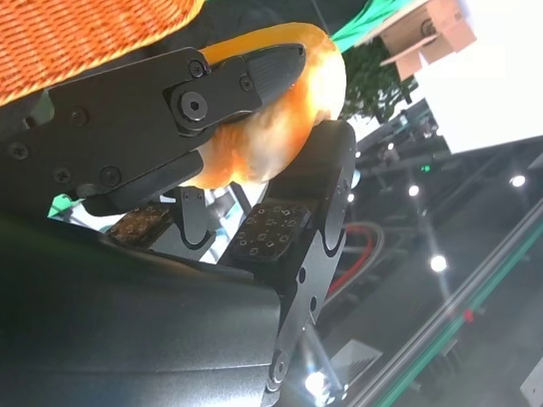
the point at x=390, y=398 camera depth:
3.02m
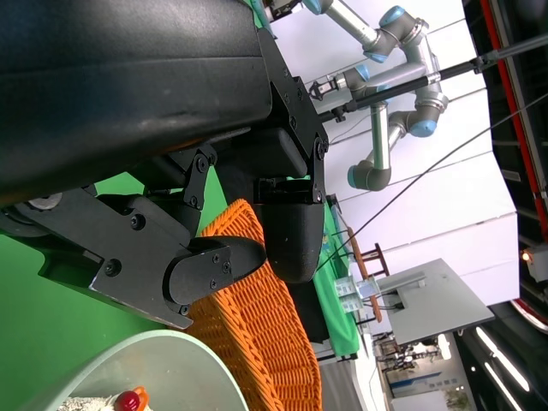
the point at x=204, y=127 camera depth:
0.07m
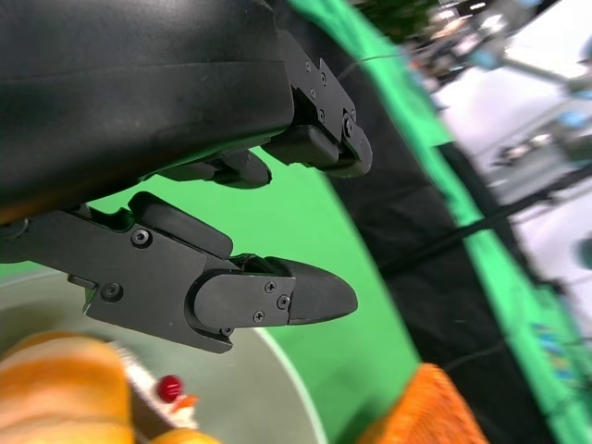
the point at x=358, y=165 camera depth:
0.17m
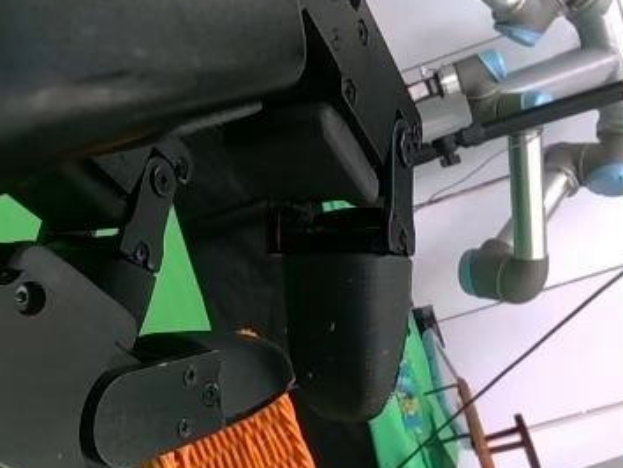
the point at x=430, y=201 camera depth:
2.03m
